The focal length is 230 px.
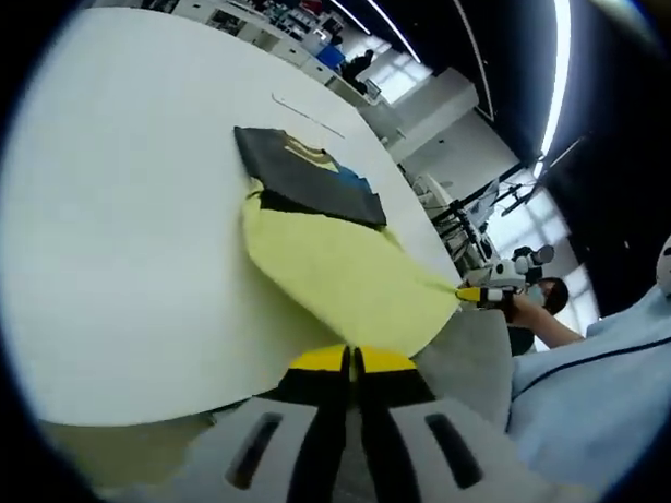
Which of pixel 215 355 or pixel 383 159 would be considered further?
pixel 383 159

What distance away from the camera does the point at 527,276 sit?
14.14 inches

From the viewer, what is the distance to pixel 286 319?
8.73 inches

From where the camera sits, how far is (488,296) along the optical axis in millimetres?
355

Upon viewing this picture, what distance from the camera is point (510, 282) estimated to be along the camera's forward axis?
365 millimetres

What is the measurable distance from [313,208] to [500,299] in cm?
37.1

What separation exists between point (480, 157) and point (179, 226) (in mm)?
5367

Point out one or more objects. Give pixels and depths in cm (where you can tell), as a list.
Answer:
- light-blue sleeve [602,374]
- dark folded garment [306,176]: 35.9 cm
- white table [110,213]

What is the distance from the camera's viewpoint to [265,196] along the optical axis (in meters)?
0.27

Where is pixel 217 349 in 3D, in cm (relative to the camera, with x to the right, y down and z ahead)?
(-9.7, 8.0, 15.8)

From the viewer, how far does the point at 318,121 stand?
0.60 meters

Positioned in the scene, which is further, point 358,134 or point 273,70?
point 358,134

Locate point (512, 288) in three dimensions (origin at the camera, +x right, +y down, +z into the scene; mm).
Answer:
(350, 75, 355)

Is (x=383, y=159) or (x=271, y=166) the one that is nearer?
(x=271, y=166)

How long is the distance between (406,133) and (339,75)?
6.850 ft

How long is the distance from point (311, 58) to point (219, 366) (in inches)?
105.29

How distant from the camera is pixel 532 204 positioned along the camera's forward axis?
10.846 feet

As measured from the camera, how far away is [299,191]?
0.32 meters
